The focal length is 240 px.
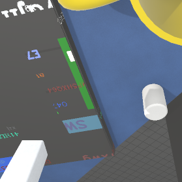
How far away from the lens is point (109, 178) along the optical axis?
1.702 m

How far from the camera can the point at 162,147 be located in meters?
1.437

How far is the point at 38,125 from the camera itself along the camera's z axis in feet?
0.798

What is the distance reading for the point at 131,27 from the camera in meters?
0.181

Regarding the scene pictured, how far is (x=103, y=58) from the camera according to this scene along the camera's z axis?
0.201 m

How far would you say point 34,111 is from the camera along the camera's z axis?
0.761 ft

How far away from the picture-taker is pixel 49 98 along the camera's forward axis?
0.721 feet

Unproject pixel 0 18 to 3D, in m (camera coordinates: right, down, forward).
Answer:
(-0.061, -0.049, 0.176)

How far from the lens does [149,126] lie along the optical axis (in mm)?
1325

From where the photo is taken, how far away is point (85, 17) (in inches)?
7.09
